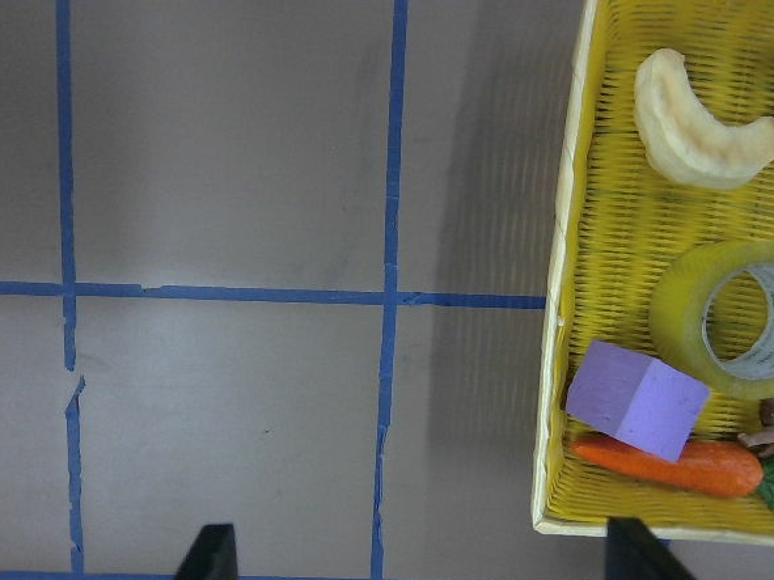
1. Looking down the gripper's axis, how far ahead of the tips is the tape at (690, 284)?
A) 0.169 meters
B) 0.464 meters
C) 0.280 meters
C
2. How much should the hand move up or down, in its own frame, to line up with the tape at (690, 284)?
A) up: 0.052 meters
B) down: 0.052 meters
A
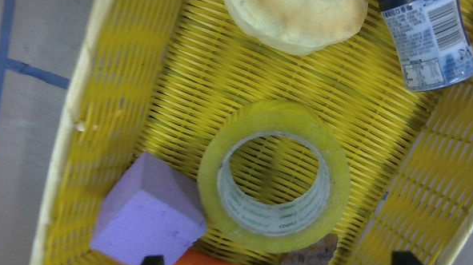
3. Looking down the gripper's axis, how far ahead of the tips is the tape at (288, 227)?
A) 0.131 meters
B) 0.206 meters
A
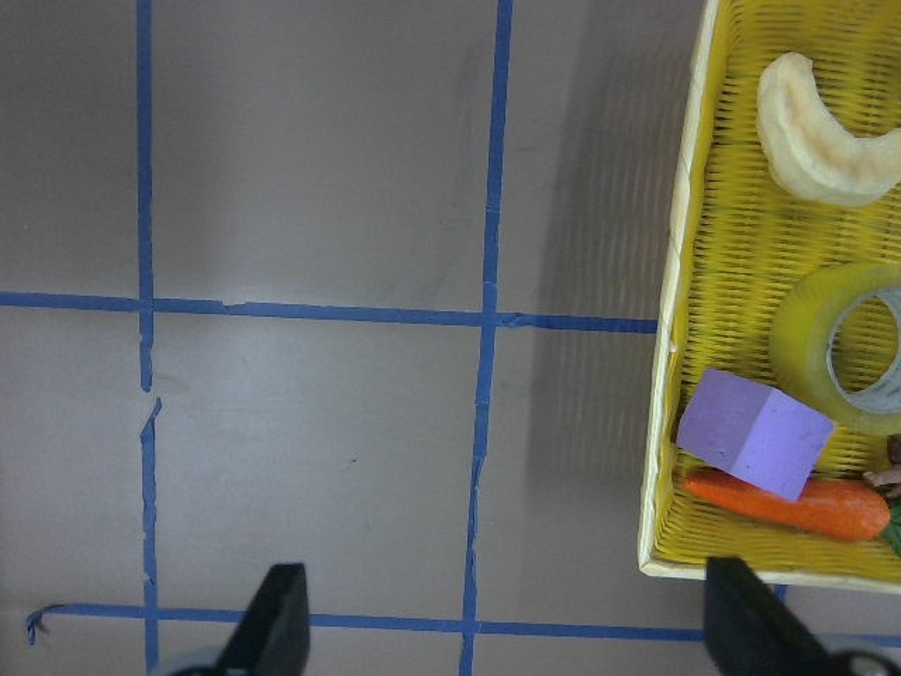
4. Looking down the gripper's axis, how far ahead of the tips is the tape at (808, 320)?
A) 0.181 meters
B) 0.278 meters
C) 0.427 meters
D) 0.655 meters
B
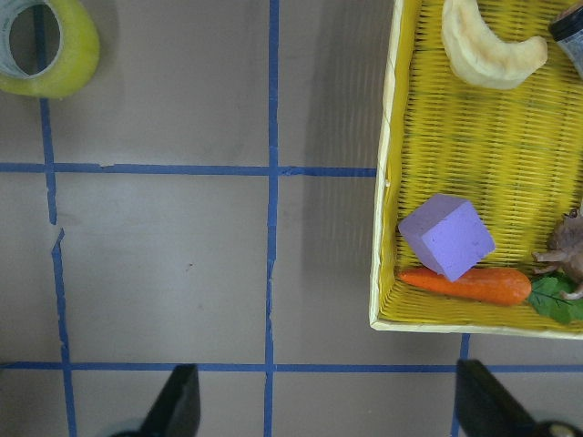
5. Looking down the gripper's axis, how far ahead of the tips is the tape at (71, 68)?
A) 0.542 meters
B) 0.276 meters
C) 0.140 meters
B
